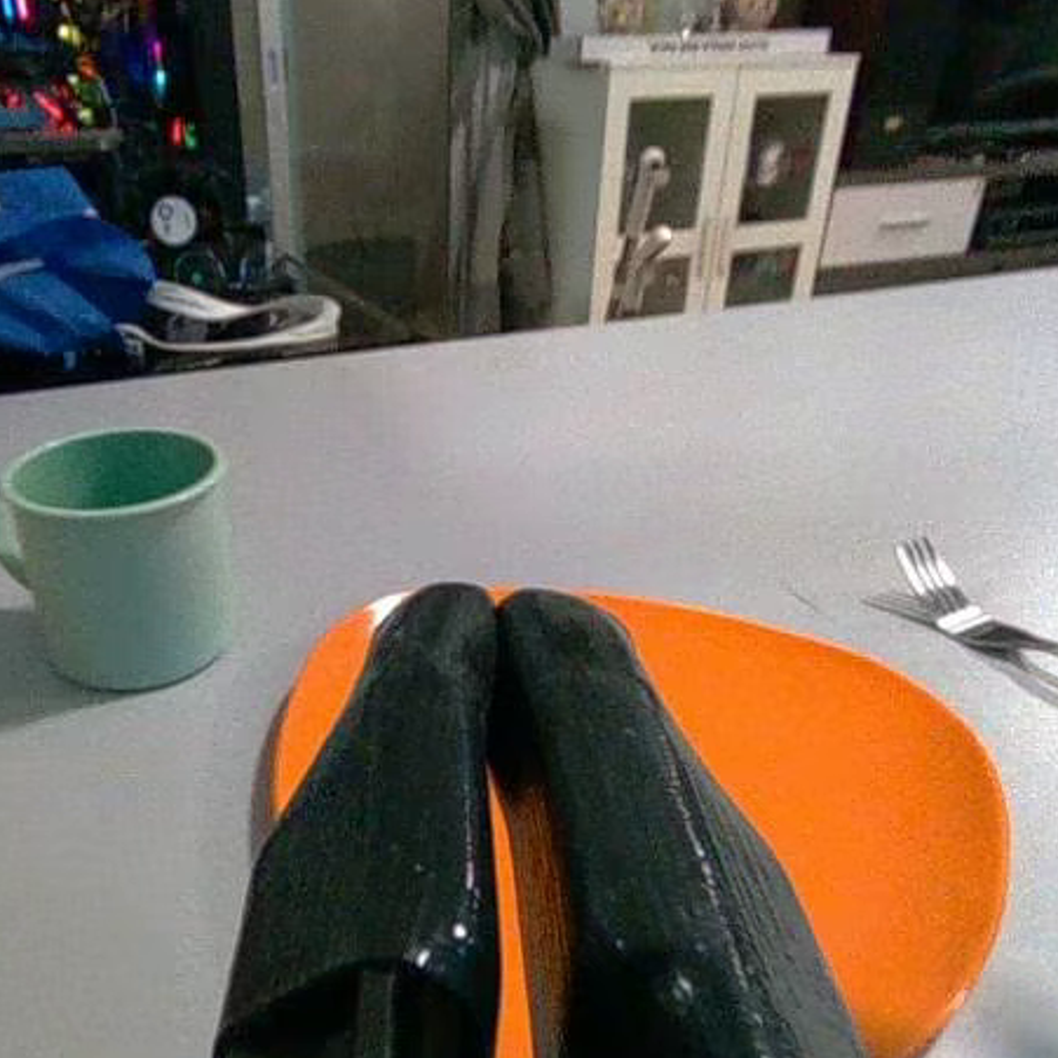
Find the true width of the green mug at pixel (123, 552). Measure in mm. 78 mm.
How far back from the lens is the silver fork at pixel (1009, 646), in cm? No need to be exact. 40 cm.
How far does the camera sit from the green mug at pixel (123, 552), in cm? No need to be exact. 35 cm.
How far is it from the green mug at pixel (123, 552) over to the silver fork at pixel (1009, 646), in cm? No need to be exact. 36 cm.
